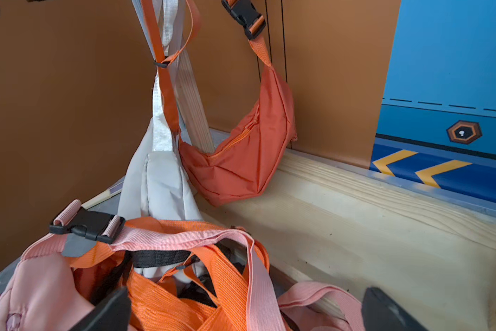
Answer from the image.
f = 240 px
- the black slider buckle at (243, 11) depth along approach from fingertips: 36.1 cm
- the black slider buckle at (243, 11) offset above or below gripper aim (wrist camera): 12.4 cm up
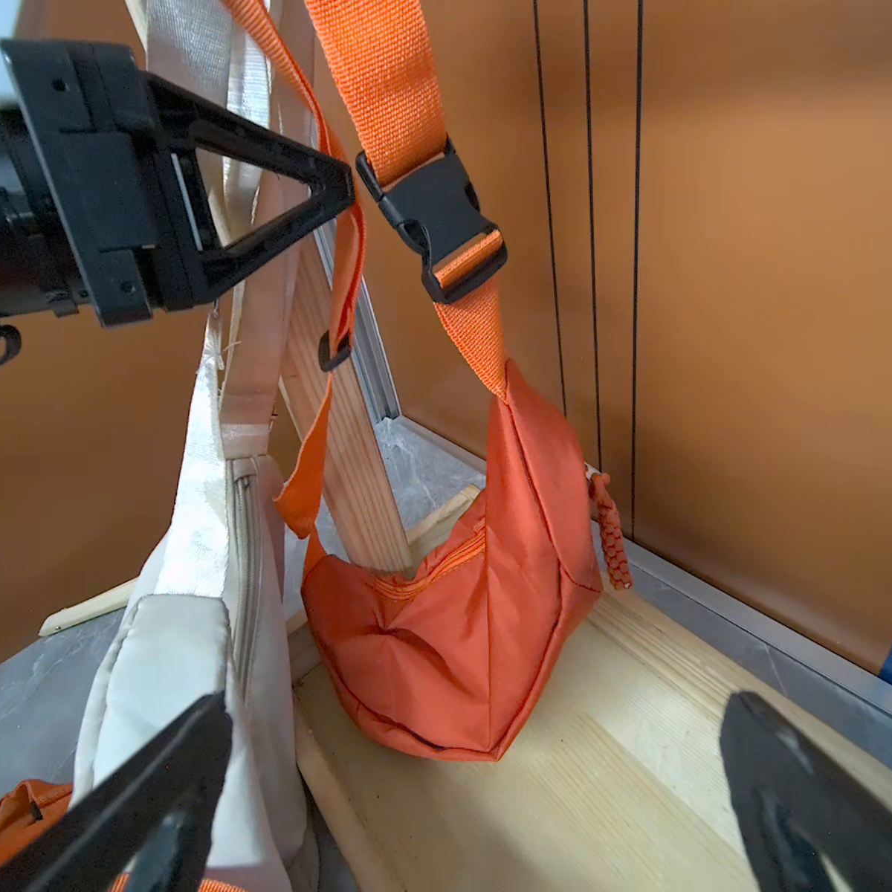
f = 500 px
- the black slider buckle at (430, 206) depth along approach from fingertips: 16.0 cm
- the black slider buckle at (430, 206) offset above or below gripper aim (wrist camera): 7.5 cm up
